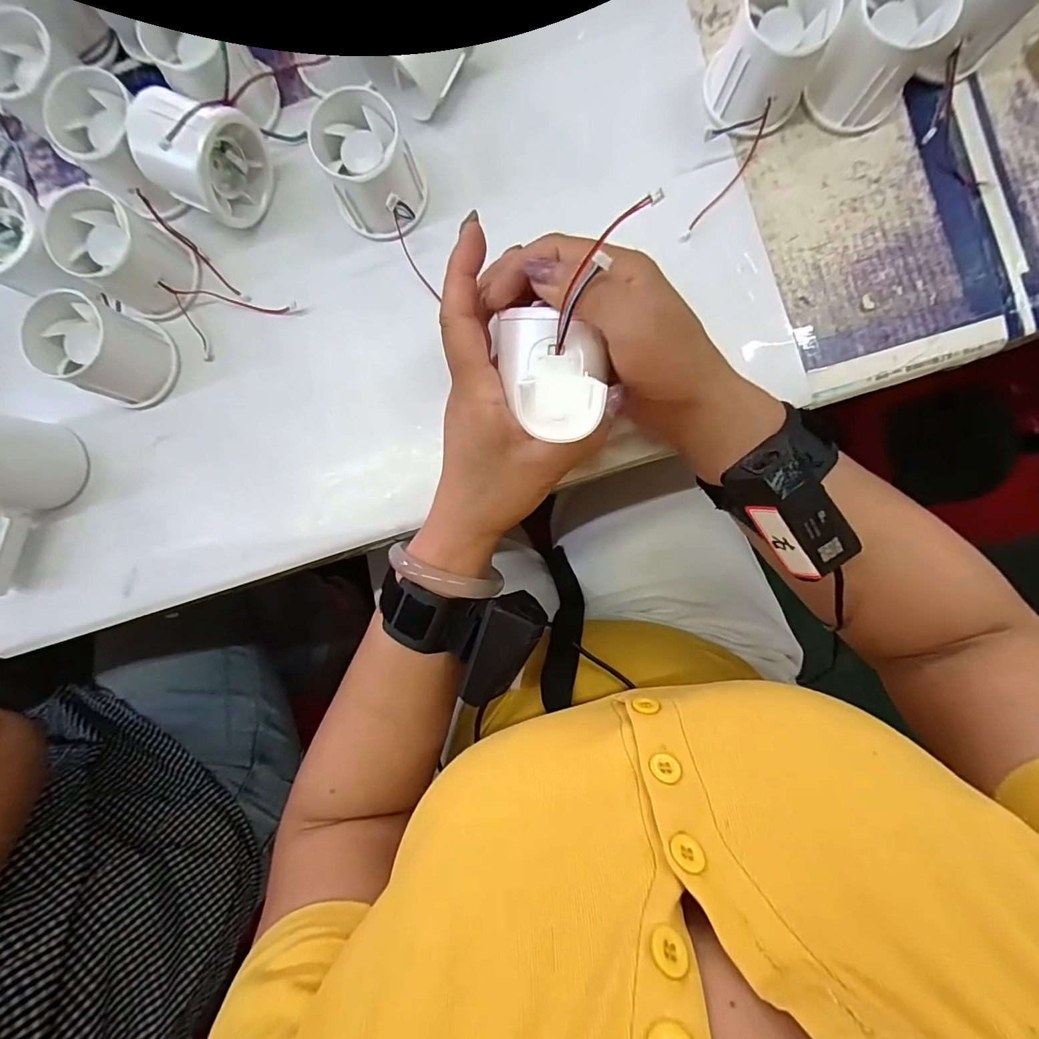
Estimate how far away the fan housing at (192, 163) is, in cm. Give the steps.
Endpoints: (126, 111), (274, 190)
Real size ≈ 9.9 cm
Size in the image = √((274 − 126)² + (190 − 111)²) = 168 px
Focal length ≈ 460 px
Depth = focal length × real size ÷ size in the image = 460 × 9.9 ÷ 168 = 27.1 cm
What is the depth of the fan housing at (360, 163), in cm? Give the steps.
Endpoints: (334, 90), (405, 233)
Real size ≈ 9.6 cm
Size in the image = √((405 − 334)² + (233 − 90)²) = 160 px
Depth = focal length × real size ÷ size in the image = 460 × 9.6 ÷ 160 = 27.6 cm
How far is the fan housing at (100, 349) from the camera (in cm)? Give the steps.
Endpoints: (23, 317), (176, 384)
Real size ≈ 10.3 cm
Size in the image = √((176 − 23)² + (384 − 317)²) = 167 px
Depth = focal length × real size ÷ size in the image = 460 × 10.3 ÷ 167 = 28.4 cm
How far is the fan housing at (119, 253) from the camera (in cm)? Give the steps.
Endpoints: (46, 206), (191, 287)
Real size ≈ 10.1 cm
Size in the image = √((191 − 46)² + (287 − 206)²) = 166 px
Depth = focal length × real size ÷ size in the image = 460 × 10.1 ÷ 166 = 28.0 cm
